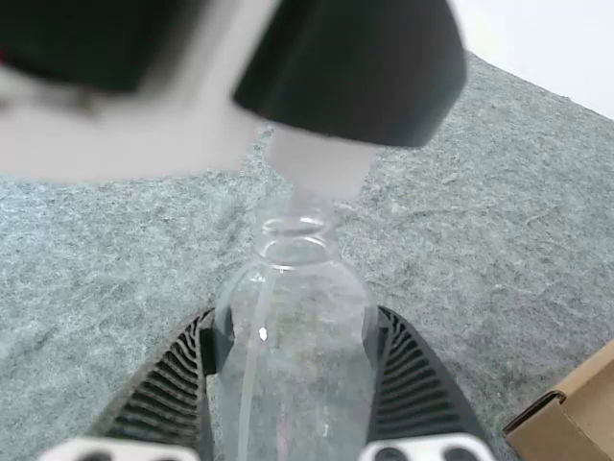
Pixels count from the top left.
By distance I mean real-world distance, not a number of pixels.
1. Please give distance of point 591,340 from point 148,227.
24.5 cm
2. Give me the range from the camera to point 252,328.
13.1 cm
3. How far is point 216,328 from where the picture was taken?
12.5 cm
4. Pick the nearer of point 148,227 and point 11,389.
point 11,389
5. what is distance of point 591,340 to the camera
22.1 cm
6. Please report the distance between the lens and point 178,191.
26.8 cm
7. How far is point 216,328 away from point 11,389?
13.2 cm
